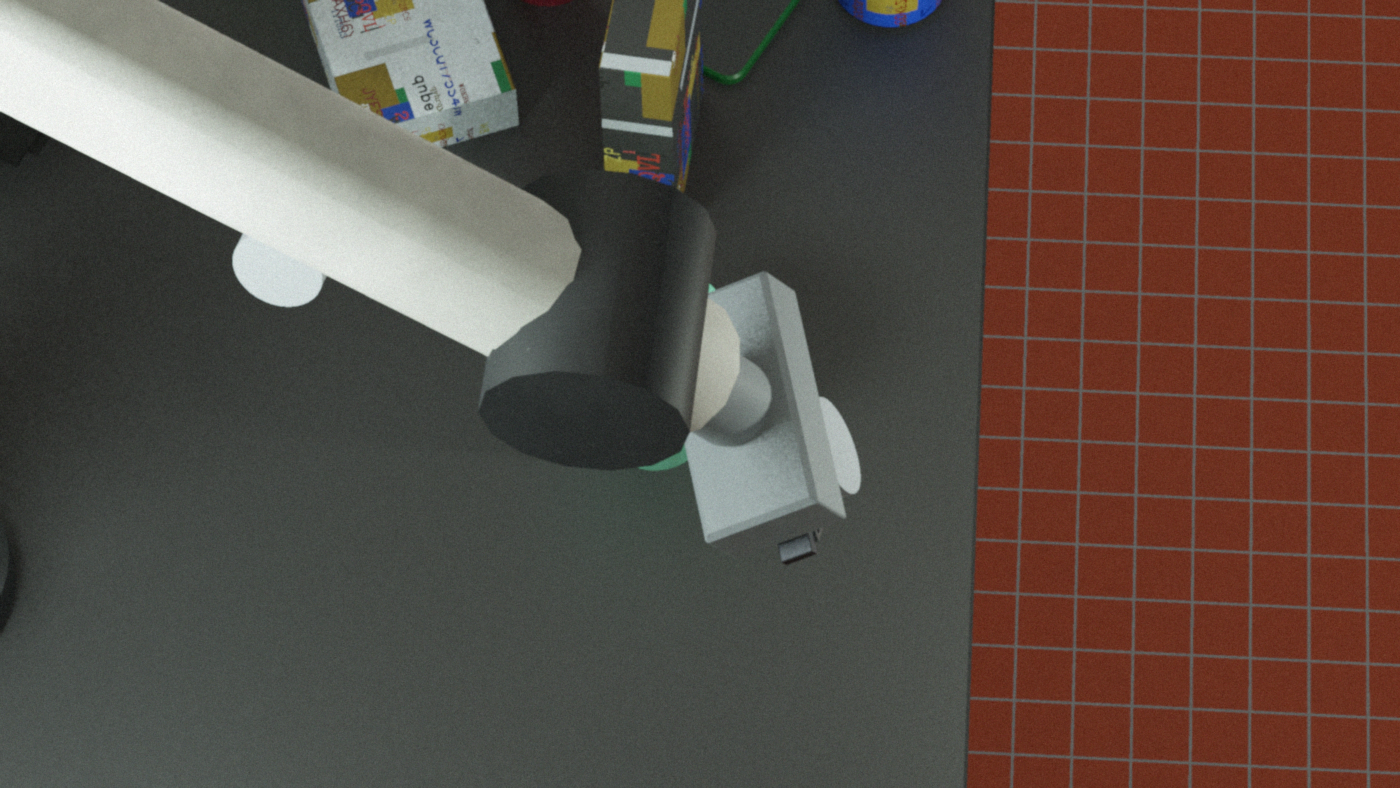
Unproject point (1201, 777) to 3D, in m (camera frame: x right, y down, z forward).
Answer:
(0.362, 0.276, 3.421)

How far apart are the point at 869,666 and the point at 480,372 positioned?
10.73 inches

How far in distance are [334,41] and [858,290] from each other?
1.057ft

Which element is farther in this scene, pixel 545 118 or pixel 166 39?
pixel 545 118

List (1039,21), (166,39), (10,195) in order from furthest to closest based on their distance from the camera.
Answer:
(1039,21), (10,195), (166,39)

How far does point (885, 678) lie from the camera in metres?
2.49

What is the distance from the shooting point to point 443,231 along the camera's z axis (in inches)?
78.68

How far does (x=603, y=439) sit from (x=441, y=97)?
0.60 meters

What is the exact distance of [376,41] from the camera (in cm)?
262.7

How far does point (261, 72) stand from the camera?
1.98 metres

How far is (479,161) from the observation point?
263.7 cm

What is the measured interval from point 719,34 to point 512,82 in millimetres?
128

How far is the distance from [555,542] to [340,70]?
0.30m

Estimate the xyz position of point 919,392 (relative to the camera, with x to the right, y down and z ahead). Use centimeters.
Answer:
(11.9, -0.1, 256.7)

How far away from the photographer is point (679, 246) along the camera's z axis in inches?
80.43

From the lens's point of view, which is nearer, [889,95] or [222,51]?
[222,51]

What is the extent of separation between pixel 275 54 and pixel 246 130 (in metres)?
0.71

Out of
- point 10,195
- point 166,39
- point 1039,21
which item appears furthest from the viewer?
point 1039,21

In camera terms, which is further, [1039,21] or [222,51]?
[1039,21]

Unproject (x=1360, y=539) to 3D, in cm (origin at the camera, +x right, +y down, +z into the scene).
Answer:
(48.8, 10.8, 350.7)

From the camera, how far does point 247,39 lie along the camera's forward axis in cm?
267.6

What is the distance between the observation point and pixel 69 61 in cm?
194.0

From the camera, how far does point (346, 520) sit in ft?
8.32
